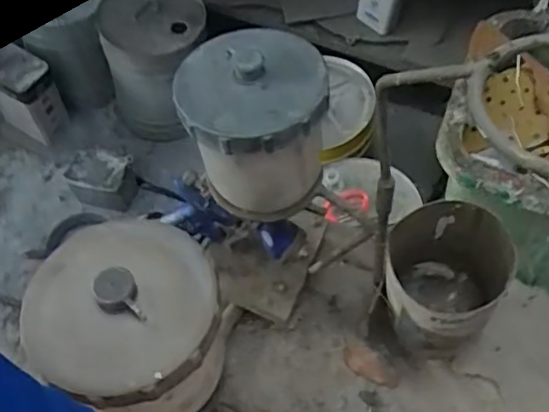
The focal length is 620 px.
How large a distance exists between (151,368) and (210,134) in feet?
0.506

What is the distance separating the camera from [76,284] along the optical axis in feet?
1.126

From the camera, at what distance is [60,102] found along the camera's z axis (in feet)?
6.092

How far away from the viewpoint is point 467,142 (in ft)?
3.430

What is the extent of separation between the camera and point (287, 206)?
472mm

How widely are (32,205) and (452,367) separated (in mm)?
1340

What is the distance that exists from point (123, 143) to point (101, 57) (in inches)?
13.10

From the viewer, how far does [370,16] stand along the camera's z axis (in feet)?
5.858

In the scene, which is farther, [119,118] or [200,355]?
[119,118]

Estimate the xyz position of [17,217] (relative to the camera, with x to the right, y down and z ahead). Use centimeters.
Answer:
(-67.8, 3.0, 167.7)

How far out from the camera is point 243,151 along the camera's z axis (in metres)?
0.406

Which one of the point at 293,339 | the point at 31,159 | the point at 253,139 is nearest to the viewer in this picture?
the point at 253,139

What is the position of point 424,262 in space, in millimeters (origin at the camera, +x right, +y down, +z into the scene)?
(157, 59, 648)

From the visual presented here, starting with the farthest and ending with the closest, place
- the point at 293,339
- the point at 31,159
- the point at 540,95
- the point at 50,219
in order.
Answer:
1. the point at 31,159
2. the point at 50,219
3. the point at 540,95
4. the point at 293,339

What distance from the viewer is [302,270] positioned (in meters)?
0.631

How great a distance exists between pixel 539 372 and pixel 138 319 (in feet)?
1.452

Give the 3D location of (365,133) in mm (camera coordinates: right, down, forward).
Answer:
(203, -163, 1384)

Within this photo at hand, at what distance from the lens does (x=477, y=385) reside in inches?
23.62

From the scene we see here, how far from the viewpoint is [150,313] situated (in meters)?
0.330

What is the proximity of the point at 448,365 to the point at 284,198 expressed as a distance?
0.278 m

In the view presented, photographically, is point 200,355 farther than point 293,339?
No

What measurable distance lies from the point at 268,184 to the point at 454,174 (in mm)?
634
